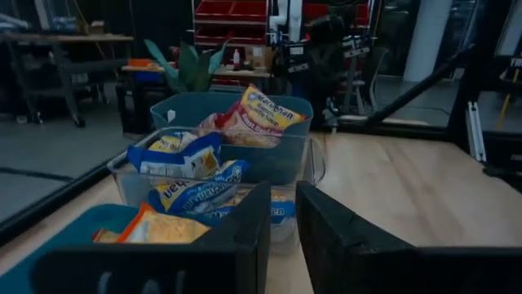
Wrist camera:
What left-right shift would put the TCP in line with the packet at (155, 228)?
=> left by 10.7 centimetres
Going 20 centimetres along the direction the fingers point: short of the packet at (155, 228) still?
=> no
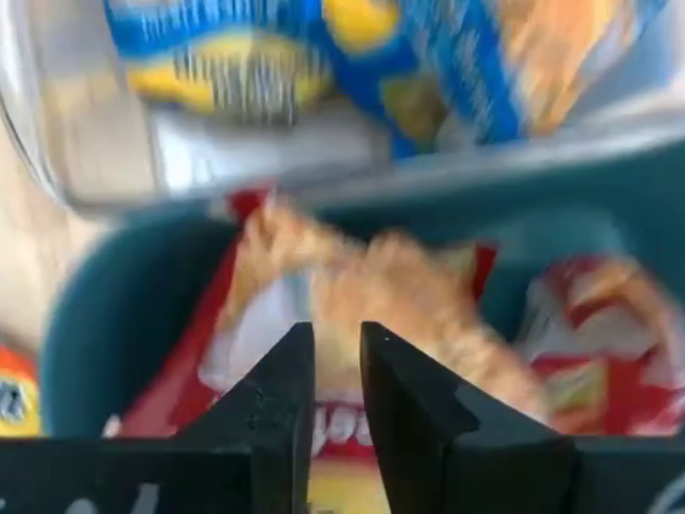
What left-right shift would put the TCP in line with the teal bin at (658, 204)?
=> right by 14.8 centimetres
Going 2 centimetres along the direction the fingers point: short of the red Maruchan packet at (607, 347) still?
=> yes
